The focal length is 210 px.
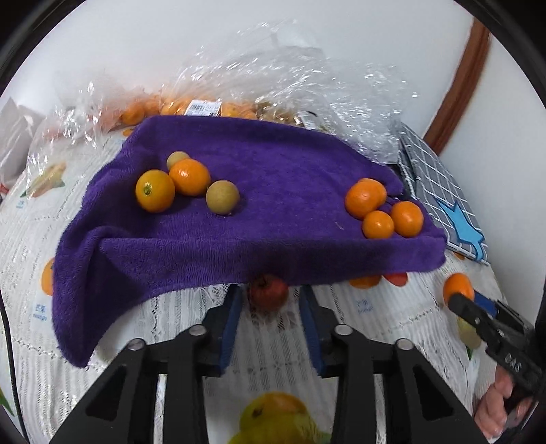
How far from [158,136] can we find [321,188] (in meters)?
0.203

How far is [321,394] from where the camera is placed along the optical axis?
9.7 cm

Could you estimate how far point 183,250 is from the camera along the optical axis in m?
0.102

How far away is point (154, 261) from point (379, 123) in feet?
1.208

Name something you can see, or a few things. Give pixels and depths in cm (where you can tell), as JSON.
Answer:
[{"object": "purple towel", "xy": [273, 239]}, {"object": "small red fruit", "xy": [268, 293], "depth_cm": 11.7}]

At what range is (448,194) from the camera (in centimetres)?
32.0

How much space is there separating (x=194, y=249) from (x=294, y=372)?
0.091m

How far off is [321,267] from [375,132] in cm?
28.8

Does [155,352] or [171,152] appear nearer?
[155,352]

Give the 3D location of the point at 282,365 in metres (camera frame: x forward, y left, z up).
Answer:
(0.106, -0.007, -0.075)

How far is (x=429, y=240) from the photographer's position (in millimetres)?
166

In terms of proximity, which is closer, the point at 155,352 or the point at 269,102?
the point at 155,352

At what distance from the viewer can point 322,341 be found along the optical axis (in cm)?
7.3

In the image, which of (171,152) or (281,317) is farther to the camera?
(171,152)

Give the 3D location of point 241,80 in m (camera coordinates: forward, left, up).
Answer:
(0.295, 0.052, 0.276)

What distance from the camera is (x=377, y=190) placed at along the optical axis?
7.66 inches

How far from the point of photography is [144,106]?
0.263m

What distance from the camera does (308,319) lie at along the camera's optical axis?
0.304 ft
